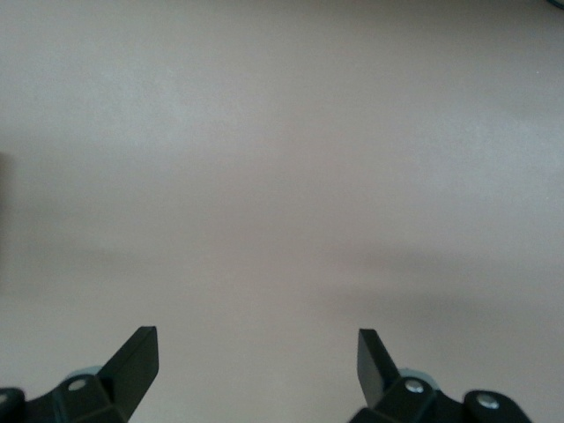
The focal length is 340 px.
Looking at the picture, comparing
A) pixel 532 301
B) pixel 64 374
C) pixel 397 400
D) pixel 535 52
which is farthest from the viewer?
pixel 64 374

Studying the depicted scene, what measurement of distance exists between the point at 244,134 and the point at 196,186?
114mm

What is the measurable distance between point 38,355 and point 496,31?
0.92 m

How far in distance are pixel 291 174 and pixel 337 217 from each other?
102 mm

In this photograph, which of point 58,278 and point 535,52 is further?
point 58,278

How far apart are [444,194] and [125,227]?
519mm

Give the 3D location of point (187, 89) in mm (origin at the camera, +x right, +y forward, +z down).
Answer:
(-151, 528, -192)

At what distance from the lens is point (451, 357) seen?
0.57m

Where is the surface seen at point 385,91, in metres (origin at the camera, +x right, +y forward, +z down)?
(0.155, 0.520, -0.187)

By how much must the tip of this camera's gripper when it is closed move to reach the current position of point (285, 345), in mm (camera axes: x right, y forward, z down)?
(14, 415, 165)

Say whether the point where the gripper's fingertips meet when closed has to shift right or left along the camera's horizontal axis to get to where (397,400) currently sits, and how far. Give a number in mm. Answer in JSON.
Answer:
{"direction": "right", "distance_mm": 44}

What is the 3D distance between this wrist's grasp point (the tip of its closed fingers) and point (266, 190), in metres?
0.39

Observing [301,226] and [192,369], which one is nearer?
[301,226]

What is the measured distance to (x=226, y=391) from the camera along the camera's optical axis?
0.59 meters

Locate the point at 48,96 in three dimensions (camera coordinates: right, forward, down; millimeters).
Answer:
(-374, 535, -184)

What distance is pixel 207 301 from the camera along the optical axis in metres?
0.57

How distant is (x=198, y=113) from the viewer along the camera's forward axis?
0.53 m

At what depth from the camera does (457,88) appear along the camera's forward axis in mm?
517

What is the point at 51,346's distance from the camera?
0.59m

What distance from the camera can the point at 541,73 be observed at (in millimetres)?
511

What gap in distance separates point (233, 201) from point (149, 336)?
0.42m

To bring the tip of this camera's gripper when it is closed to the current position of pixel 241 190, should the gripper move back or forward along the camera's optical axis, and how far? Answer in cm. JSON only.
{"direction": "forward", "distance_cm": 38.2}

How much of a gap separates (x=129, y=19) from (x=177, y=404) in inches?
25.32

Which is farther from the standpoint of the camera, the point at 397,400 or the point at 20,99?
the point at 20,99

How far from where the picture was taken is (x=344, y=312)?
1.866 feet

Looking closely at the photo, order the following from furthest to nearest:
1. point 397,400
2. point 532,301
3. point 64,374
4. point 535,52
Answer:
point 64,374, point 532,301, point 535,52, point 397,400

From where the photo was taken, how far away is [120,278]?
571 mm
